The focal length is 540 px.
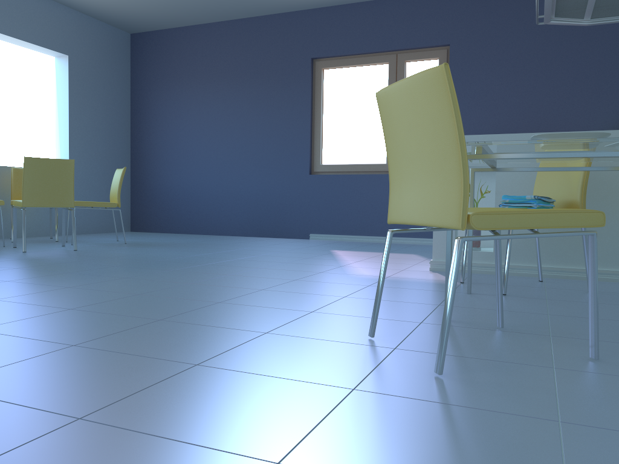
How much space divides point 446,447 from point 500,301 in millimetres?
917

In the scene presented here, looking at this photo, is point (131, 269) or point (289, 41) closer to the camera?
point (131, 269)

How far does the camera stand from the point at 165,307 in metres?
1.95

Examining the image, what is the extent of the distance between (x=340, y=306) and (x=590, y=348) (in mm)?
895

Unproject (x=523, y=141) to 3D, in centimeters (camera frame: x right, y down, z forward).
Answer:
(66, -28, 164)

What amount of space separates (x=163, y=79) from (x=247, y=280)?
4.70 meters

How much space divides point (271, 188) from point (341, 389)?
5.05 m

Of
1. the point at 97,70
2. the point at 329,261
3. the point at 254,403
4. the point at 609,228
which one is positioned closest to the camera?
the point at 254,403

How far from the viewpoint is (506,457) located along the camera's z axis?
822 millimetres

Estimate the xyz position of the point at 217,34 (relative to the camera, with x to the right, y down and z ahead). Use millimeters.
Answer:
(-1070, -2305, 6262)

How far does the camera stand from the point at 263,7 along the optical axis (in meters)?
5.78

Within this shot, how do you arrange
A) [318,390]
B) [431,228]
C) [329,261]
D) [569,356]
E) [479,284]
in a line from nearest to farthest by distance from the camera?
[318,390] < [569,356] < [431,228] < [479,284] < [329,261]

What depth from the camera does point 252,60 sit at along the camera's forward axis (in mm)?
6101

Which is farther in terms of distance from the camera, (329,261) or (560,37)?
(560,37)

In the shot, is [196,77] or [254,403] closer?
[254,403]

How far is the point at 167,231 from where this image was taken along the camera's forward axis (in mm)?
6654

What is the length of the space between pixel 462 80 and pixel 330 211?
188cm

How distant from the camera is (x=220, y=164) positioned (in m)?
6.31

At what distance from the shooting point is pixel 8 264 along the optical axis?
10.3 ft

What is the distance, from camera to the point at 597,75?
4.76 meters

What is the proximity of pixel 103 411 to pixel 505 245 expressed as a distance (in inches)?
101

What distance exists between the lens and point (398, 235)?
5523mm

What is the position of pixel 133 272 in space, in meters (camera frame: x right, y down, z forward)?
(-0.96, 0.22, 2.92)
